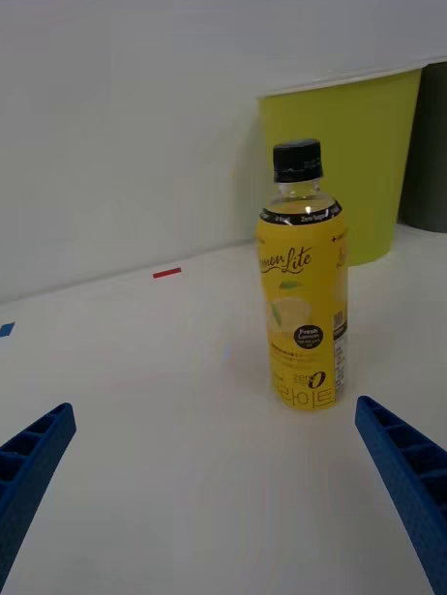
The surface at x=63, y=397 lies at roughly 15.4 in from the camera.
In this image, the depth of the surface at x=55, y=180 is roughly 21.8 in.
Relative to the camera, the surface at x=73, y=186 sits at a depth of 22.2 in.
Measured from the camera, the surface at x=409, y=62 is 23.3 in away.
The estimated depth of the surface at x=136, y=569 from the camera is 8.9 in.
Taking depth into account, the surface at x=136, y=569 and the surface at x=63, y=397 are 8.3 in apart.
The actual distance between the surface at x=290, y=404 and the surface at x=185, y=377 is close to 4.5 in.
